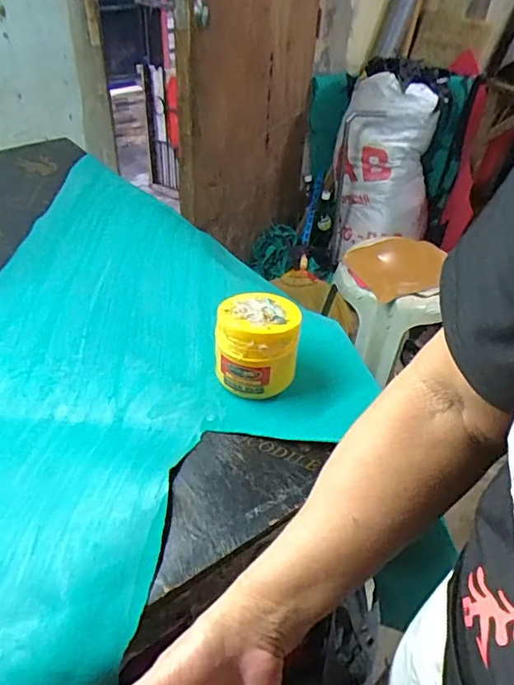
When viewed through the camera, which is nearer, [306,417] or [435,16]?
[306,417]

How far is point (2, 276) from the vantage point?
0.783 meters

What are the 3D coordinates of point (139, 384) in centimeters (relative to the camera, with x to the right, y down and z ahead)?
(-13.8, 4.9, 61.7)

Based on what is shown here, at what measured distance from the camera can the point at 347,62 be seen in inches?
71.24

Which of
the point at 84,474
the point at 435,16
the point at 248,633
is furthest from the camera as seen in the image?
the point at 435,16

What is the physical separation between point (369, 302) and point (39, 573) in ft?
2.702

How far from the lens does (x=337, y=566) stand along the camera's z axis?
0.344 metres

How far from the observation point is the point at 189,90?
1.371 metres

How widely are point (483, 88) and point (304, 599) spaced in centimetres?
158.3

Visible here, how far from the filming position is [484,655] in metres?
0.240

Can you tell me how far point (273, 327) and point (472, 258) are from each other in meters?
0.284

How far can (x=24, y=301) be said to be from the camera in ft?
2.416

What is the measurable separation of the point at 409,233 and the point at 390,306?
0.932m

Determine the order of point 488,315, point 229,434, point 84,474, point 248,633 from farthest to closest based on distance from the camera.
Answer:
point 229,434 > point 84,474 > point 248,633 > point 488,315

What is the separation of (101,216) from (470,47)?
140.1 cm

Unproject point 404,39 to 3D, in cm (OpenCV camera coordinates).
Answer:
(47.1, -96.6, 166.7)

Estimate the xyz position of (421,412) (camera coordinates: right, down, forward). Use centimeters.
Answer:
(10.8, 4.6, 34.3)

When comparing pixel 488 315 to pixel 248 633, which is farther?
pixel 248 633

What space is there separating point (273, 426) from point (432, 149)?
1.529 meters

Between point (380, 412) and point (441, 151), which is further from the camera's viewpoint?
point (441, 151)

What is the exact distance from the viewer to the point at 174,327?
703 millimetres

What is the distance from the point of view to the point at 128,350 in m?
0.663

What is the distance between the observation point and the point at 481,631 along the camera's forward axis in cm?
24.8
